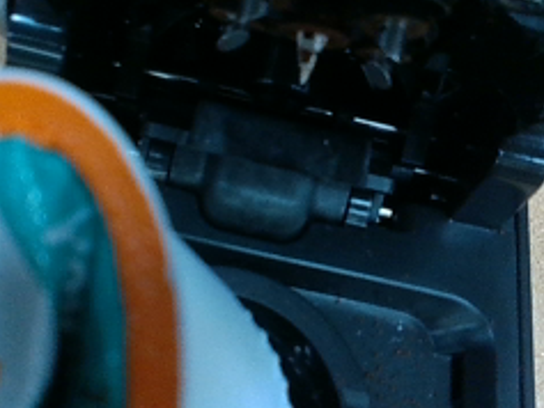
Tell me the distance from the viewpoint to pixel <265, 14>.
(A) 4 inches
(B) 8 inches
(C) 5 inches
A
Tell me how far into the scene pixel <205, 147> sits, measured from the camera.
(A) 5 inches
(B) 7 inches
A
Pixel <460, 399> and pixel <239, 138>: which of them is farther from the lens?
(A) pixel <239, 138>
(B) pixel <460, 399>
B
Estimate the distance between the camera and pixel <274, 232>. Report lengths in inches.
6 inches.
Camera distance of pixel <294, 370>? Report lengths in inches.
6 inches.
